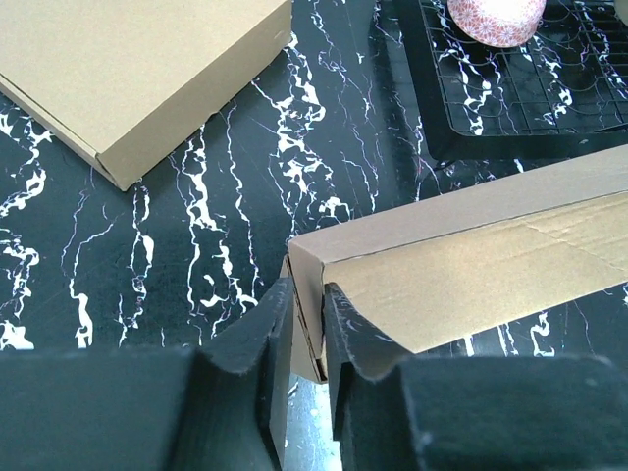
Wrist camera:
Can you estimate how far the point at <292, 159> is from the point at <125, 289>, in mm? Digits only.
204
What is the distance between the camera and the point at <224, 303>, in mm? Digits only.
346
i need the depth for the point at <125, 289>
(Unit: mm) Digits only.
339
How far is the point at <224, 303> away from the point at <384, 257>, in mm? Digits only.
225
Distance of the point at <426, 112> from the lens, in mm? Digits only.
400
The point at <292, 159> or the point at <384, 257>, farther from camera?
point at <292, 159>
